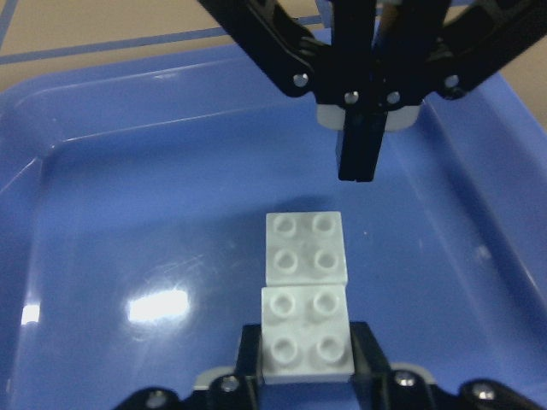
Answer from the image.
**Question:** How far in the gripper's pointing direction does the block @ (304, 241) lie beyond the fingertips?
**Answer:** Still 0.6 centimetres.

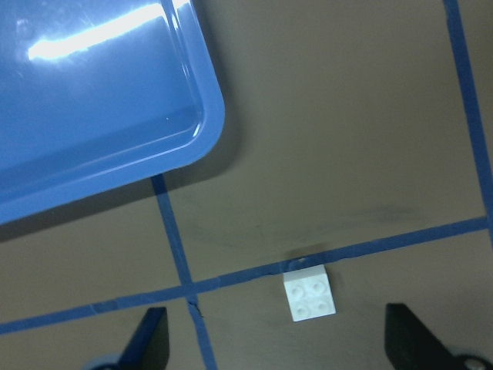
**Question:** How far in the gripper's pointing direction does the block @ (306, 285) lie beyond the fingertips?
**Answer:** Still 10.1 centimetres.

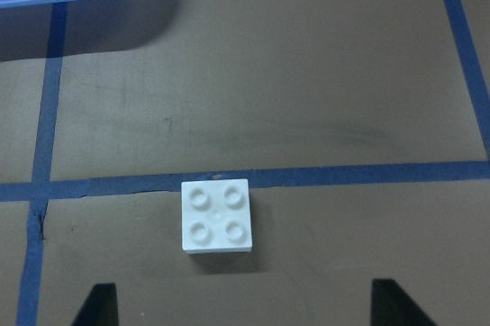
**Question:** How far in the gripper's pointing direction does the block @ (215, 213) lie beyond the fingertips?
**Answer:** Still 3.9 centimetres.

